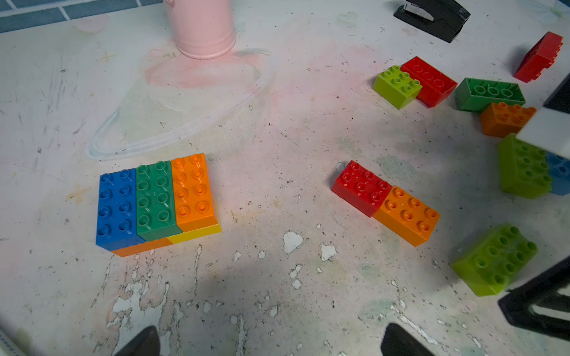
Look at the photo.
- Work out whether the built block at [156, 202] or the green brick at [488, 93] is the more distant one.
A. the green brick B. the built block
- A. the green brick
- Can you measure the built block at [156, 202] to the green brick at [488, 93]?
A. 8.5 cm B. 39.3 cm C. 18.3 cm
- B. 39.3 cm
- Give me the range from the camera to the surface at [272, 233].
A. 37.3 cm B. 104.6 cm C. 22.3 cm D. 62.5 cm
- C. 22.3 cm
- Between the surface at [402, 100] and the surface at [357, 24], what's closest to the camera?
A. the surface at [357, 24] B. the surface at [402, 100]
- B. the surface at [402, 100]
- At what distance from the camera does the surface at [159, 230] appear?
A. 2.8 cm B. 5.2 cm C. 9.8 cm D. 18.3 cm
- D. 18.3 cm
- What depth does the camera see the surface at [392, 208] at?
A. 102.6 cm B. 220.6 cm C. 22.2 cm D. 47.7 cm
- C. 22.2 cm
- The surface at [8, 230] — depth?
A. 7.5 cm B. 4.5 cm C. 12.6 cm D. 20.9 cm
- D. 20.9 cm
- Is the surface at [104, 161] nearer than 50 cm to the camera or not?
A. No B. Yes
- B. Yes
